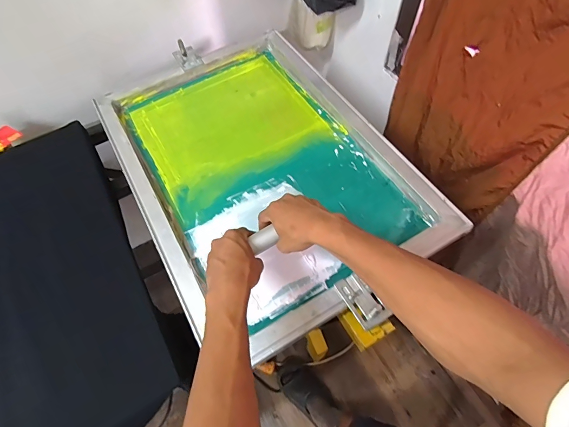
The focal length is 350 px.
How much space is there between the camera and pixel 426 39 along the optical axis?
0.756m

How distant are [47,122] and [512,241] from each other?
1.167 metres

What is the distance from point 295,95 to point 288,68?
9.9 centimetres

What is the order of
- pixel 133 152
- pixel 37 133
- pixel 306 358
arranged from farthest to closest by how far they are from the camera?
pixel 306 358 → pixel 37 133 → pixel 133 152

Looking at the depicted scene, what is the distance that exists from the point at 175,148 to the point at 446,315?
23.33 inches

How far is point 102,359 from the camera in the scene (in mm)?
551

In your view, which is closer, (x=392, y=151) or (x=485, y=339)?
(x=485, y=339)

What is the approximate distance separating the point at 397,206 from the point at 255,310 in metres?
0.307

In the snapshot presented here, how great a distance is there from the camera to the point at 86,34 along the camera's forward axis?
800 mm

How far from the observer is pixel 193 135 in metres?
0.736

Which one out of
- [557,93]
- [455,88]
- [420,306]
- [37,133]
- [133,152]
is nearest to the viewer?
[420,306]

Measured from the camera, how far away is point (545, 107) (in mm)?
590

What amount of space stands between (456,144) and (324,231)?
1.848 ft

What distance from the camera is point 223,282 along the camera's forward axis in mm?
397

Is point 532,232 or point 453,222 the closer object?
point 453,222

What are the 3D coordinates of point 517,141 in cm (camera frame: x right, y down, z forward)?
(43.2, -13.4, 65.2)

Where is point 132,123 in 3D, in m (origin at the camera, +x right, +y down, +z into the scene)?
(-0.335, -0.197, 0.759)

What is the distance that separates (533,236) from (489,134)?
223 mm

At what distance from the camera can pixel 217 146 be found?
71.8 cm

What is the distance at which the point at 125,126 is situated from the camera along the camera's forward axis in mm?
754

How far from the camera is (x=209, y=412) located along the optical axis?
0.935ft

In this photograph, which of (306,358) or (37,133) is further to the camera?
(306,358)

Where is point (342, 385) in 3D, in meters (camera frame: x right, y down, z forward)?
(0.210, 0.626, 1.267)
